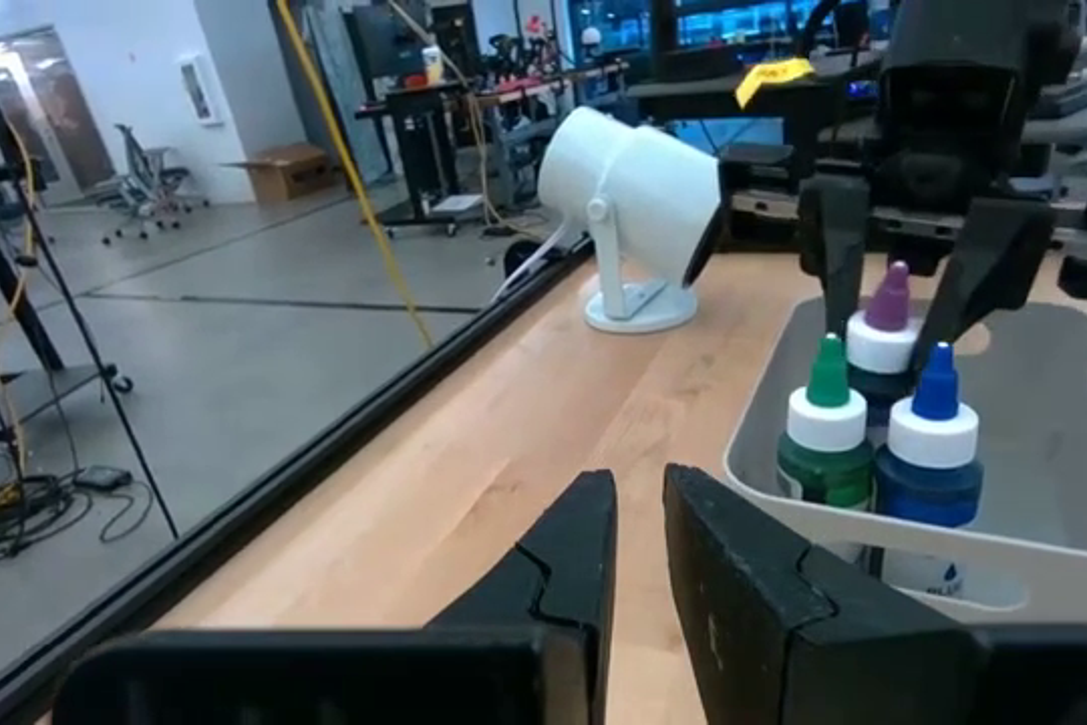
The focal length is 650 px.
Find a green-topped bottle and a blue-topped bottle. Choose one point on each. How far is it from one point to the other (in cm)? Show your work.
Green-topped bottle: pixel (824, 450), depth ≈ 23.1 cm
Blue-topped bottle: pixel (926, 474), depth ≈ 22.0 cm
Difference in the image plane ≈ 3.2 cm
Depth difference = 23.1 − 22.0 = 1.1 cm
Straight-line distance = √(difference in the image plane² + depth difference²) = √(3.2² + 1.1²) = 3.4 cm
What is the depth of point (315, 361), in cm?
254.7
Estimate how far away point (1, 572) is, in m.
1.63
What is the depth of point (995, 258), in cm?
23.8
